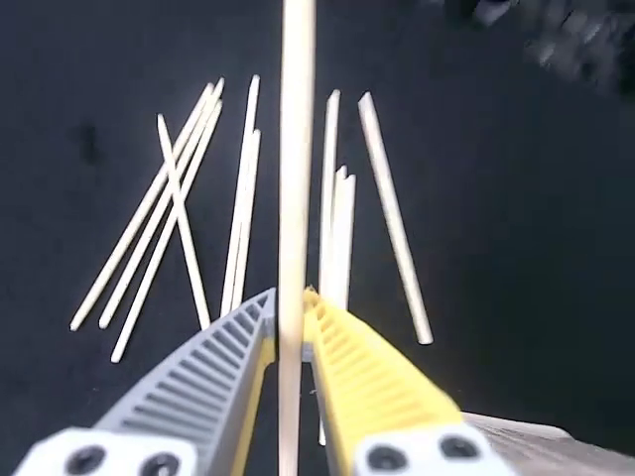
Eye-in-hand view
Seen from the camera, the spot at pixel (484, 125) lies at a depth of 13.8in.
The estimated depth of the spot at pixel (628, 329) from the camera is 13.3in.
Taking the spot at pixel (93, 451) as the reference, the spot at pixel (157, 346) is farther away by 9.2in.
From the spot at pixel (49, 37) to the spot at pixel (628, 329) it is 19.1in.
